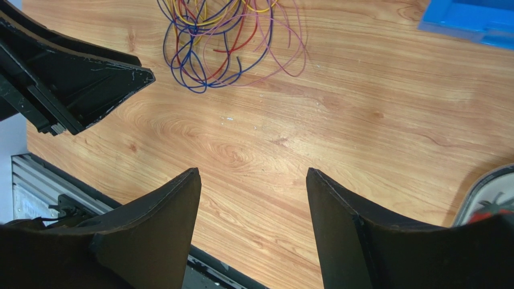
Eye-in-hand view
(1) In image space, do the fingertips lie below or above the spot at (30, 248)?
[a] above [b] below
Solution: [a] above
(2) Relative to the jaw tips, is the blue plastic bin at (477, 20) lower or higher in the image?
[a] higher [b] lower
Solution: [a] higher
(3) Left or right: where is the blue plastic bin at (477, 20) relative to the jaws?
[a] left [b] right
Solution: [b] right
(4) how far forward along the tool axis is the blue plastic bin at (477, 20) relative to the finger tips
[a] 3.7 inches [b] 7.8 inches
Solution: [a] 3.7 inches
